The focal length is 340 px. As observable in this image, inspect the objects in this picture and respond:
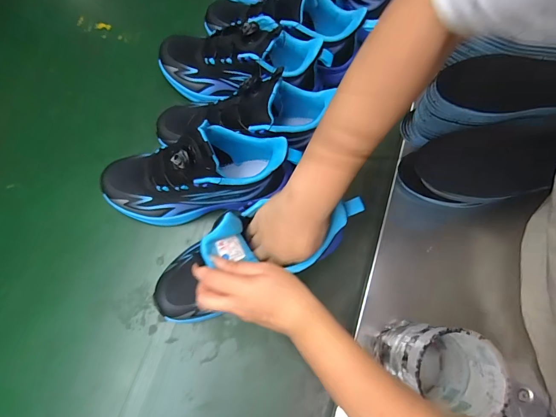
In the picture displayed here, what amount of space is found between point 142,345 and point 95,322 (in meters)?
0.069

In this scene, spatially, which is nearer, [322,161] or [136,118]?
[322,161]

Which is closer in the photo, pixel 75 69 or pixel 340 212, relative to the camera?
pixel 340 212

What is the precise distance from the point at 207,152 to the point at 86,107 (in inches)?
12.21

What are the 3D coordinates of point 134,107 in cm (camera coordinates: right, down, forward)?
(-22.5, -15.9, 52.7)

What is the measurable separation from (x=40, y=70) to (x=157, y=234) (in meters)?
0.347

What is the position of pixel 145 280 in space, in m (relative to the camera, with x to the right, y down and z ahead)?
(-0.176, 0.096, 0.451)

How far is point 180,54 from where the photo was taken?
492 millimetres

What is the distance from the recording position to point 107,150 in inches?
19.84

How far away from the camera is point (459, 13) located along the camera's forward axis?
0.720 ft

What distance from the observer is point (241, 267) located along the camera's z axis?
0.331 m

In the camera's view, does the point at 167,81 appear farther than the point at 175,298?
Yes

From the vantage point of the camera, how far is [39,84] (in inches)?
21.10

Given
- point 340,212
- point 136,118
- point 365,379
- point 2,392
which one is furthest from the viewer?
point 136,118

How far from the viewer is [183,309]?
1.291 ft

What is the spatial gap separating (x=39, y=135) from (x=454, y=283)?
26.65 inches

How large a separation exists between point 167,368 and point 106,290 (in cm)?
13.0

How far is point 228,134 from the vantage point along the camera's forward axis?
404 millimetres

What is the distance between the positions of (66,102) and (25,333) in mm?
342

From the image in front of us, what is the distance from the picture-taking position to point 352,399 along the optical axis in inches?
10.31

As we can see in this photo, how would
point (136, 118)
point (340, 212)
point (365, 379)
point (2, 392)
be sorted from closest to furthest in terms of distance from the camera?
point (365, 379) → point (340, 212) → point (2, 392) → point (136, 118)

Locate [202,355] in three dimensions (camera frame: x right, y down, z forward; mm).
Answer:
(-95, 184, 422)

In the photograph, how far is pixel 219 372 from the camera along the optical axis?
42.0 cm
